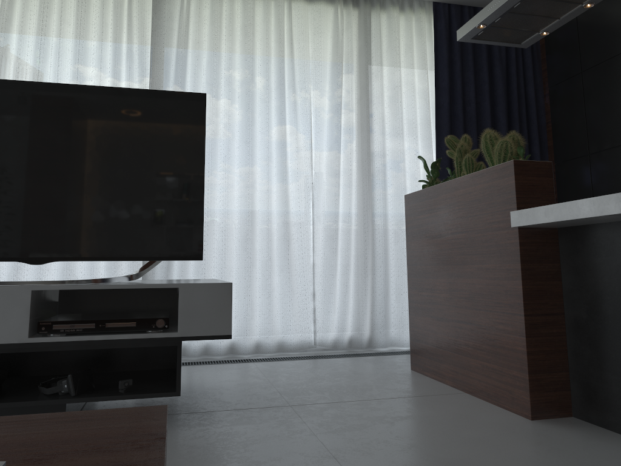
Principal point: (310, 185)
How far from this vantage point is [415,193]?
2942 mm

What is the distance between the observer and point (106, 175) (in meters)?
2.12

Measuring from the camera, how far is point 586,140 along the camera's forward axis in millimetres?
3774

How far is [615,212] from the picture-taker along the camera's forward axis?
1559 millimetres

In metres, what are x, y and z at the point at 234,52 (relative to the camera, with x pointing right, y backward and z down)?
(-0.53, -3.74, -0.93)

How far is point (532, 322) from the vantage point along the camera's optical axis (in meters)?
2.00

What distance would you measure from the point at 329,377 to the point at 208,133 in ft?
5.69

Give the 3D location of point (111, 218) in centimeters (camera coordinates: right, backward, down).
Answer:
(-78, -210, 13)

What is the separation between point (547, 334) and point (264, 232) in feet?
6.54

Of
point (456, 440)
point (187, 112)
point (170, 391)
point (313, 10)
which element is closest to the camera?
point (456, 440)

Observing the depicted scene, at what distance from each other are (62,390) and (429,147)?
289cm

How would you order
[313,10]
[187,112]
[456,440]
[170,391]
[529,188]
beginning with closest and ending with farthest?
[456,440], [170,391], [529,188], [187,112], [313,10]

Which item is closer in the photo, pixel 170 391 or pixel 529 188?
pixel 170 391

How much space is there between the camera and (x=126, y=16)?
3.62 metres

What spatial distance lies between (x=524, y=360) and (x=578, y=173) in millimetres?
2285

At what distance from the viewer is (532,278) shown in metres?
2.03

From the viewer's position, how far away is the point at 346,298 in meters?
3.63

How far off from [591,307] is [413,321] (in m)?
1.14

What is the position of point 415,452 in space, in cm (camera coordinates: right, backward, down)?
(32, -162, 81)

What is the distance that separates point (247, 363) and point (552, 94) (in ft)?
9.85

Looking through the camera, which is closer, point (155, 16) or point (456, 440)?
point (456, 440)

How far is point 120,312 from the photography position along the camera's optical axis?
7.54 ft

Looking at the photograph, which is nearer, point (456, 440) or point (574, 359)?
point (456, 440)
